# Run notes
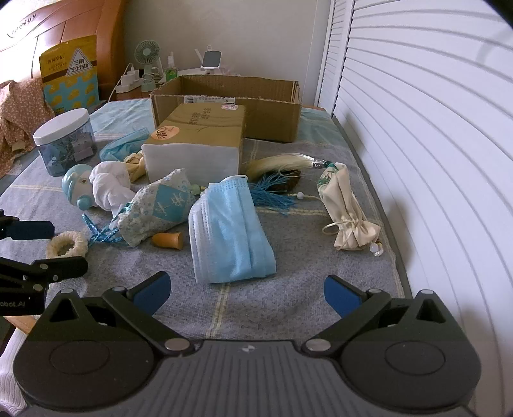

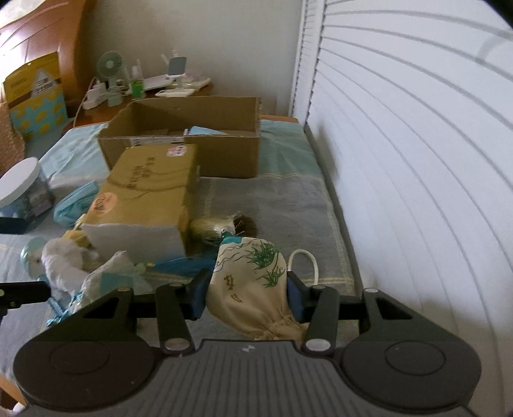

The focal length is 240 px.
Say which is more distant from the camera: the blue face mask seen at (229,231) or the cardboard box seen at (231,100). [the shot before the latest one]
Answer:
cardboard box
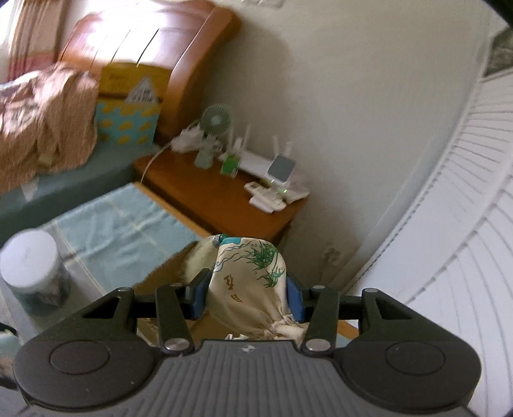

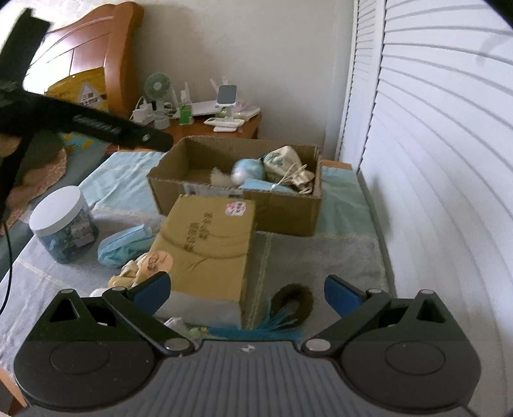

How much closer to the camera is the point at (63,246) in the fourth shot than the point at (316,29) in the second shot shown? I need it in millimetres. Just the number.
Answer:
85
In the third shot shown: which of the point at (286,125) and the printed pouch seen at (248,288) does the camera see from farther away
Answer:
point at (286,125)
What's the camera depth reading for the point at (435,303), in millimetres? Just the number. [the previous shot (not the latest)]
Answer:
243
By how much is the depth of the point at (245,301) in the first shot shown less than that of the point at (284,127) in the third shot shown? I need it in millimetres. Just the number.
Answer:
664
